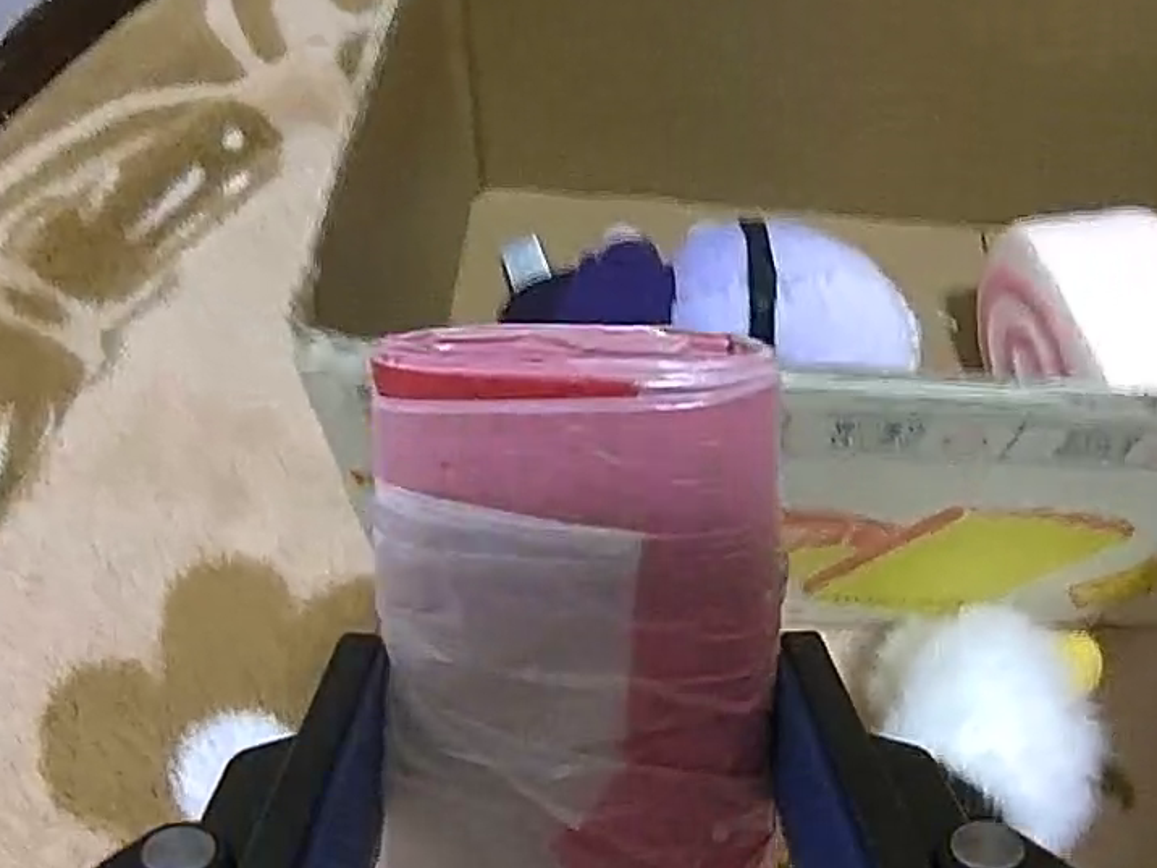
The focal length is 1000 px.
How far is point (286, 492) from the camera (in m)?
0.264
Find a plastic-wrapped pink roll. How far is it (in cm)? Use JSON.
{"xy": [572, 511], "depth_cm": 10.4}
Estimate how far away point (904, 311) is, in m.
0.245
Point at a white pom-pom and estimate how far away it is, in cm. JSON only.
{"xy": [976, 687], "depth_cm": 18.7}
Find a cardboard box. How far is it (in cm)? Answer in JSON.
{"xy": [896, 81], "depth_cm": 26.4}
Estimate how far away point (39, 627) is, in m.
0.234
